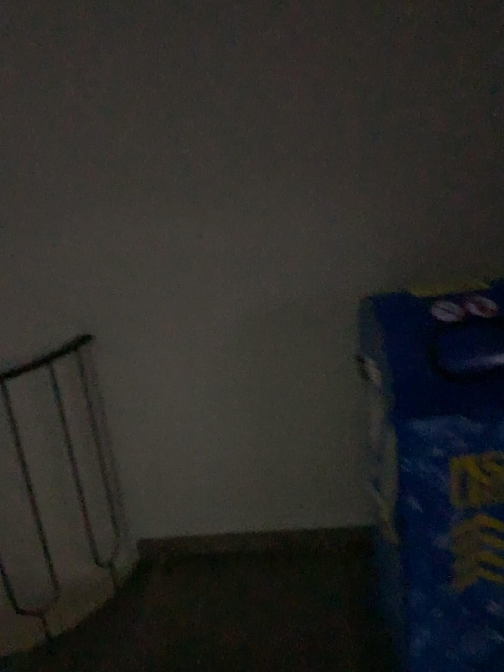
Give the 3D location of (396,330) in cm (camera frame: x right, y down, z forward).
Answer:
(32, 0, 123)

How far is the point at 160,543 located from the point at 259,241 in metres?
1.23

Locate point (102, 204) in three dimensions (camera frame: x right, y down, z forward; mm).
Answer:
(-481, -402, 1829)

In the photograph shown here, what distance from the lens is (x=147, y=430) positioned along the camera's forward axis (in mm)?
2064

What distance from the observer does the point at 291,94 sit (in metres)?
1.69

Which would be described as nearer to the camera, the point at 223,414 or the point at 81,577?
the point at 223,414

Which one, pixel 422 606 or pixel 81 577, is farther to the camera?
pixel 81 577

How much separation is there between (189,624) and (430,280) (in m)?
1.38

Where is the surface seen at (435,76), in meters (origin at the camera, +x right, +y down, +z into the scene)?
(0.54, -0.74, 1.65)

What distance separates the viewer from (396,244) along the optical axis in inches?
70.7

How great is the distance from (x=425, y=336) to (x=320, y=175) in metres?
0.75

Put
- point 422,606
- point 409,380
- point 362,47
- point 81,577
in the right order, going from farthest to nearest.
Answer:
point 81,577
point 362,47
point 422,606
point 409,380

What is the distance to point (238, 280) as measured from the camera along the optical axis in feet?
6.13

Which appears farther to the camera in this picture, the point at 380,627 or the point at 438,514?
the point at 380,627

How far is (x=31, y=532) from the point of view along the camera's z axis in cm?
226

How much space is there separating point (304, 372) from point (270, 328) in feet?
0.65

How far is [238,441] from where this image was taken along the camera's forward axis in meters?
2.05

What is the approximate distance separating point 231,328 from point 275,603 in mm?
941

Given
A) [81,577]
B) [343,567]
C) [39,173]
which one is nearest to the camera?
[39,173]

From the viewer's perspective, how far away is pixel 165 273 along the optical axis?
1880 mm

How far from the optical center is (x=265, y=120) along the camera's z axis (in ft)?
5.62

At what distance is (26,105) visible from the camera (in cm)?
176

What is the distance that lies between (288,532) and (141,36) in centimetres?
176
